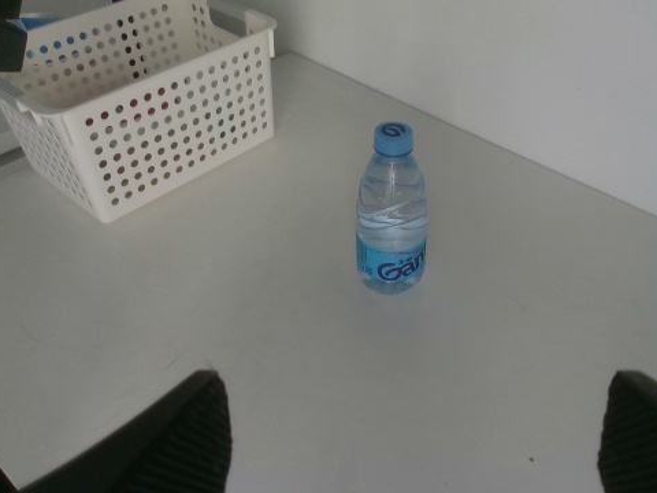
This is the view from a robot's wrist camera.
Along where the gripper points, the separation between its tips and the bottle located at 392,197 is 39.1cm.
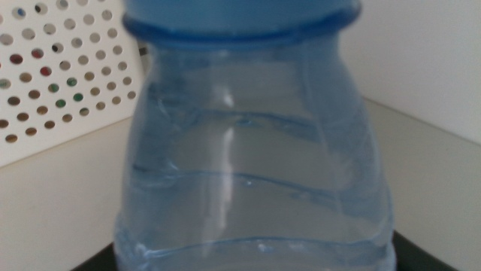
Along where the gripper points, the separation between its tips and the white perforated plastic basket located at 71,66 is 19.5cm.
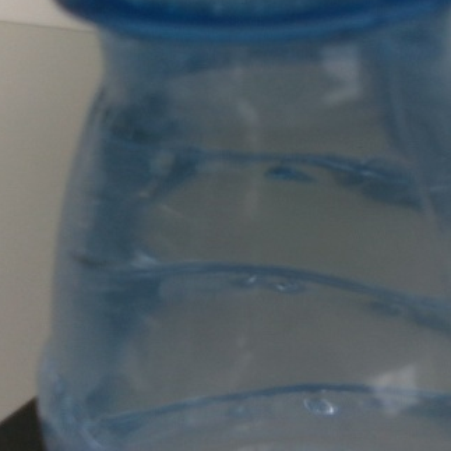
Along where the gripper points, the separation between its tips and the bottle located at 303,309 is 10.4cm.
